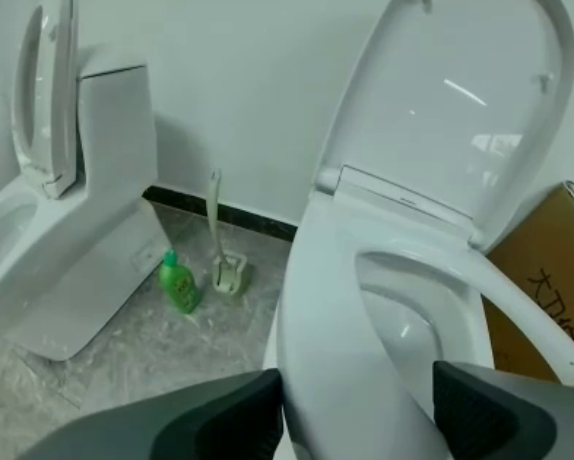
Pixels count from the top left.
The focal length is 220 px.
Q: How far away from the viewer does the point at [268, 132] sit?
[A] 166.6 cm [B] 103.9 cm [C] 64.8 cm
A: C
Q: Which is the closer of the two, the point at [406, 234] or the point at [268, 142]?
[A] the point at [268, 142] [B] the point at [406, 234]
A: B
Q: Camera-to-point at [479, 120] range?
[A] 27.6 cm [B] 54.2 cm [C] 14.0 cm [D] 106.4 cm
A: A
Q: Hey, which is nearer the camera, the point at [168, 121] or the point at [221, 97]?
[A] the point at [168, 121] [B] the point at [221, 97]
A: B
